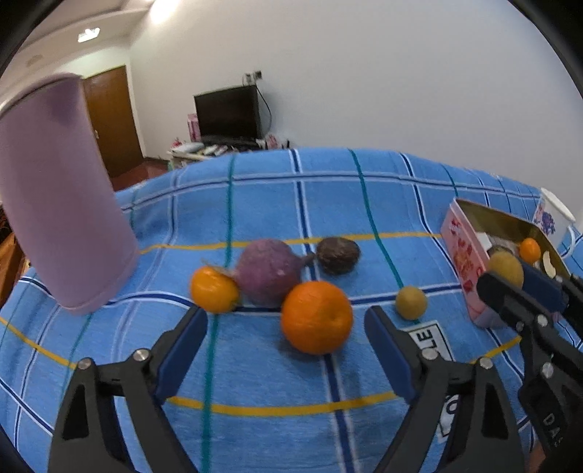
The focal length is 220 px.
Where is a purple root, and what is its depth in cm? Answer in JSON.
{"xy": [268, 271], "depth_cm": 14.2}
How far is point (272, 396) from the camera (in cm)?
11.5
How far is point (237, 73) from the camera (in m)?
1.379
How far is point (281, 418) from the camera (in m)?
0.104
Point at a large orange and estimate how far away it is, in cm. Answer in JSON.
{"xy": [316, 317], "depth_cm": 12.1}
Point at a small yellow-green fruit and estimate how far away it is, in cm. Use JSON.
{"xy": [411, 303], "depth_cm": 14.3}
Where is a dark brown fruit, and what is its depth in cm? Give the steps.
Pixel: (338, 255)
Edge pixels: (337, 236), (337, 275)
Size in pixels = 275 - 236 = 39 px
True size ≈ 3.5 cm
Depth = focal length · true size / size in pixels = 220 · 3.5 / 39 = 19.7 cm
